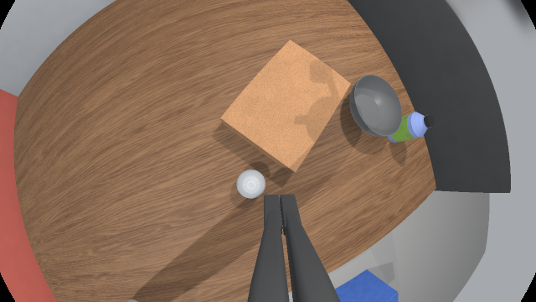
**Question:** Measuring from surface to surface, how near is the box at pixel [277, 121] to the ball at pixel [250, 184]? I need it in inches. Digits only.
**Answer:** 1.5

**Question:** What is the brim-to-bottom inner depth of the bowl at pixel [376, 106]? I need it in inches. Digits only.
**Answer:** 2.4

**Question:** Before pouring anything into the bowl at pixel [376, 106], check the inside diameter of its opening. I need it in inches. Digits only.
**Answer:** 6.0

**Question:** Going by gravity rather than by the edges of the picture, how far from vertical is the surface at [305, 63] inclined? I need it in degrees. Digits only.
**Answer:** 90

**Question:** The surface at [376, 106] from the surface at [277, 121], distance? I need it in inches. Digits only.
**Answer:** 11.8

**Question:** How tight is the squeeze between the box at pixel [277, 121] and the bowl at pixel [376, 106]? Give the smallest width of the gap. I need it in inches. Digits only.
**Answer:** 0.3

